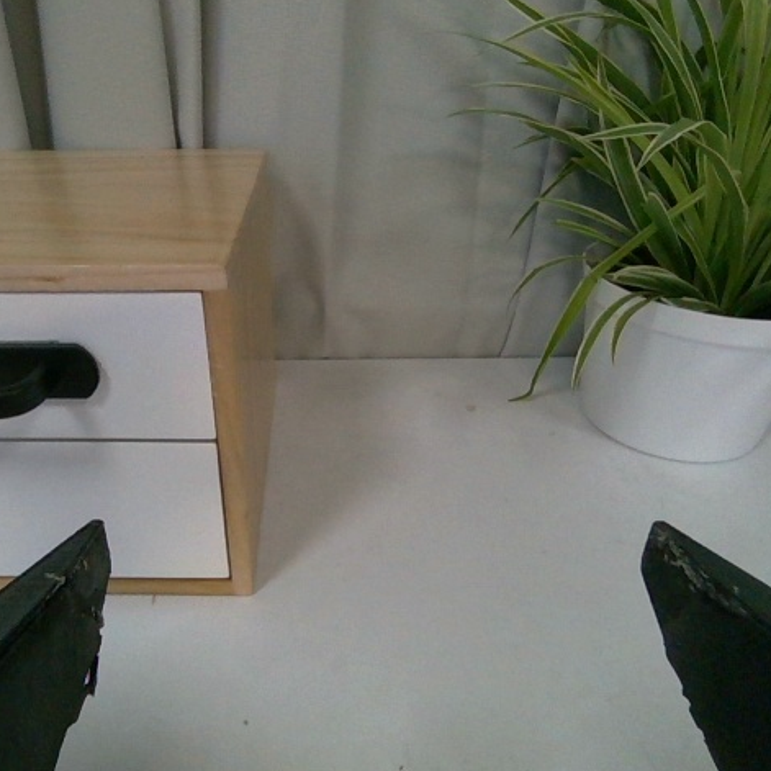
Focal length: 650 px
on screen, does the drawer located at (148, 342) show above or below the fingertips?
Above
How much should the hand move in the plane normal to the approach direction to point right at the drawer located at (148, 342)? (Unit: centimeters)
Left by 8.4 centimeters, down by 6.3 centimeters
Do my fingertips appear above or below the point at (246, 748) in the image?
Above
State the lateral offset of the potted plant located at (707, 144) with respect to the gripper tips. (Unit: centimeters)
Right by 22.4 centimeters
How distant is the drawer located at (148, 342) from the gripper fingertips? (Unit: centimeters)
About 22.3 centimeters
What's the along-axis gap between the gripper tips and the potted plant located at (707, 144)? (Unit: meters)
About 0.324 meters
